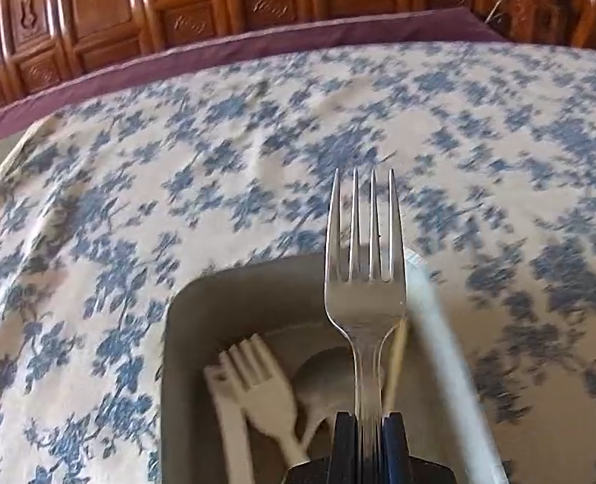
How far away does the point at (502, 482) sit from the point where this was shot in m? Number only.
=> 0.126
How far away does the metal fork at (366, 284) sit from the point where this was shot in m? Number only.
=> 0.149
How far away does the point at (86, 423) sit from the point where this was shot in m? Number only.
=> 0.228
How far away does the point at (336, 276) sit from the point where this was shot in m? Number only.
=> 0.153
